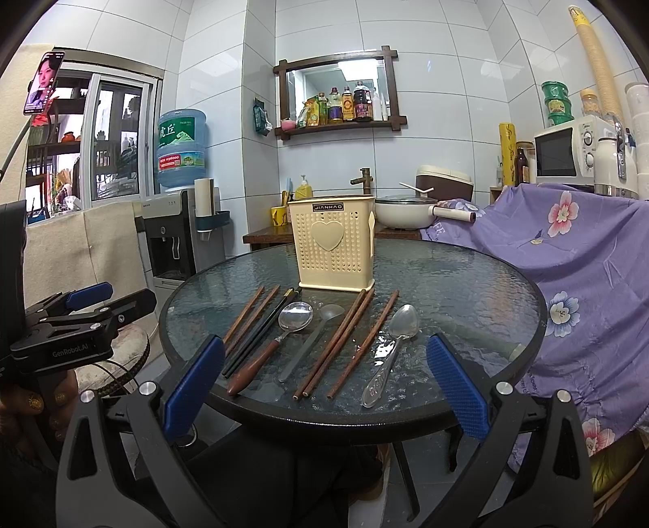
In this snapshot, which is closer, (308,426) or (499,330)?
(308,426)

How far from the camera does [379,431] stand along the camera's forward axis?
161mm

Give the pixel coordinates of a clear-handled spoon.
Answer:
(403,323)

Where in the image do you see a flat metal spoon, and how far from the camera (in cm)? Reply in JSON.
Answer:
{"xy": [312, 341], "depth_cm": 29.3}

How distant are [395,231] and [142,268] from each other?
125.6 cm

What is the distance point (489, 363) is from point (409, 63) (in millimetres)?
1628

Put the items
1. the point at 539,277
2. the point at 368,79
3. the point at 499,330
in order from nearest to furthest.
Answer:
the point at 499,330 < the point at 539,277 < the point at 368,79

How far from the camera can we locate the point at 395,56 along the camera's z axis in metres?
1.080

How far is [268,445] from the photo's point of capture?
8.55 inches

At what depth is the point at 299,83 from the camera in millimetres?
1310

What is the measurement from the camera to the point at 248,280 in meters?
0.526

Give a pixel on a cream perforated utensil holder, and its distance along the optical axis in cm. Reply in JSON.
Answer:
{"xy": [334, 248], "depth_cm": 42.0}

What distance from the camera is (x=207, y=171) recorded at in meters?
1.179

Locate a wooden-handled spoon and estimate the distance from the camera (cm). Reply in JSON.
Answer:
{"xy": [280, 337], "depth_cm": 28.7}

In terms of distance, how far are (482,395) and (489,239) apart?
872 millimetres

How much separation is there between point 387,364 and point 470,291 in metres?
0.250

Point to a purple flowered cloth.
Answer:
(568, 260)

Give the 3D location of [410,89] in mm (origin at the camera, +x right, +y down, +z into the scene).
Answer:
(507, -1026, 1153)

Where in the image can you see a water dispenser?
[170,244]

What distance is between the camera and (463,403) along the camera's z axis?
0.071 m

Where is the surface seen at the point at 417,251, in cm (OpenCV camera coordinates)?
(26.6, -3.4, 68.3)

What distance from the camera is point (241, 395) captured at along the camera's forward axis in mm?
199

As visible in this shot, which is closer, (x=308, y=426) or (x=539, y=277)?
(x=308, y=426)
